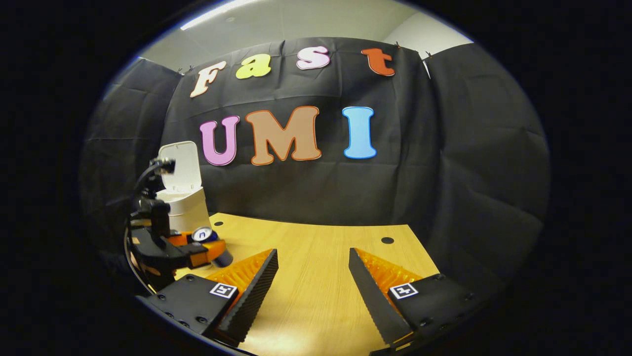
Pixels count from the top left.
* **the spot at pixel (214, 175) range from camera:** 79.0 cm
* **the light wooden table at (316, 277) z-depth:** 37.6 cm
* **the spot at pixel (376, 200)–the spot at pixel (318, 149) distance:** 37.7 cm
